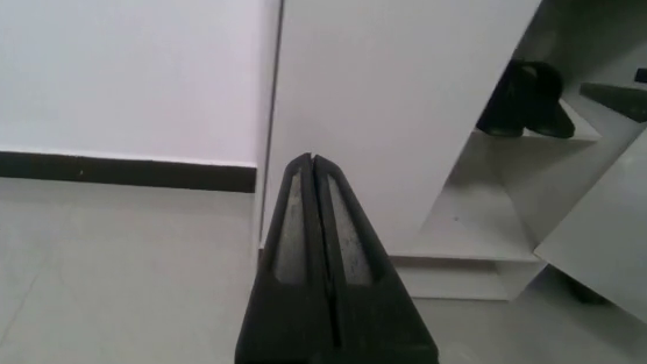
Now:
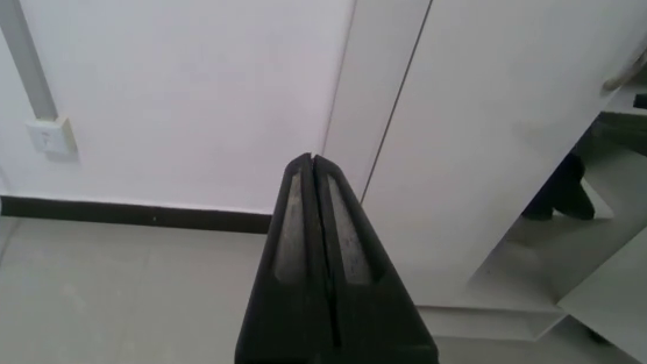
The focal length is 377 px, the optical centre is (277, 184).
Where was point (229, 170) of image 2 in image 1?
[155, 108]
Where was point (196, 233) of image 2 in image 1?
[126, 188]
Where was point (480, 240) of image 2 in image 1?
[431, 157]
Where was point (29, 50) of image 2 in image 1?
out of view
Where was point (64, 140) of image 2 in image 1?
out of view
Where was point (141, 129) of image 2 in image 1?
[44, 56]
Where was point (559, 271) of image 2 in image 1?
[537, 214]
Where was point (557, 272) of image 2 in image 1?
[536, 216]
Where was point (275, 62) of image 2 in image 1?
out of view
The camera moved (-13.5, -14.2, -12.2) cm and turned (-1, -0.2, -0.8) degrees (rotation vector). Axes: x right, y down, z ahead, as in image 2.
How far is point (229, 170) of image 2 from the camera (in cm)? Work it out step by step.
In image 1: (155, 108)
Lens distortion: small
Without the rotation = (155, 108) rotated by (1, 0.2, 0.8) degrees = (157, 100)
Shift in x = 157 - 229 = -72 px
Pixels from centre = 157 - 277 = -120 px
Depth = (focal length * move right - pixels from centre * move ahead) / shift = (377 * (-13.5) - (-120) * (-12.2)) / (-72) = (-5089.5 - 1464) / (-72) = -6553.5 / (-72) = 91.0 cm
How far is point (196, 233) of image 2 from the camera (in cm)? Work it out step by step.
In image 1: (126, 188)
Lens distortion: small
Without the rotation = (126, 188) rotated by (1, 0.2, 0.8) degrees = (128, 179)
Shift in x = 128 - 196 = -68 px
Pixels from centre = 128 - 277 = -149 px
Depth = (focal length * move right - pixels from centre * move ahead) / shift = (377 * (-13.5) - (-149) * (-12.2)) / (-68) = (-5089.5 - 1817.8) / (-68) = -6907.3 / (-68) = 101.6 cm
